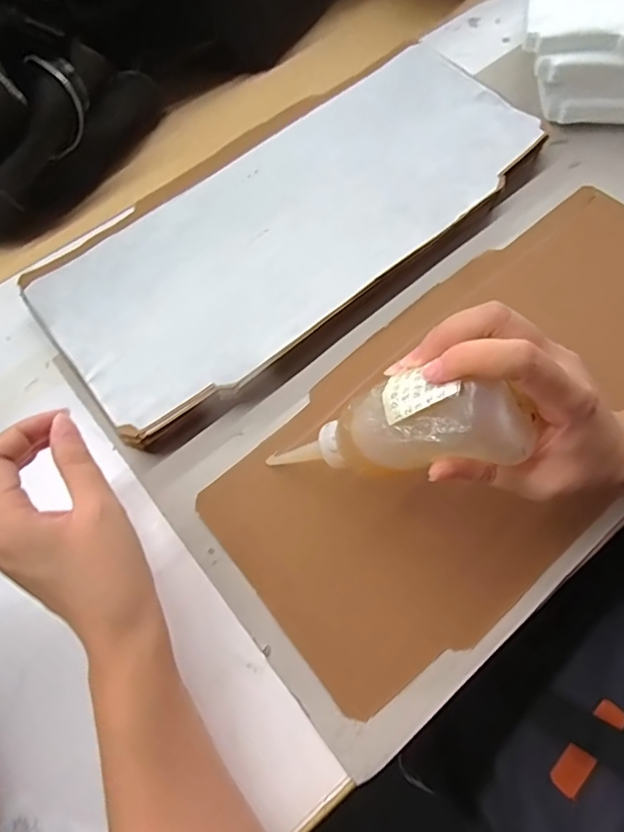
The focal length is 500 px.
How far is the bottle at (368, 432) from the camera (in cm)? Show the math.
Endpoints: (267, 459), (535, 447)
True span ~ 14.9 cm
Span in pixels = sqrt((535 - 267)**2 + (459 - 447)**2) = 268 px
Depth = focal length * true span / span in pixels = 500 * 14.9 / 268 = 27.8 cm
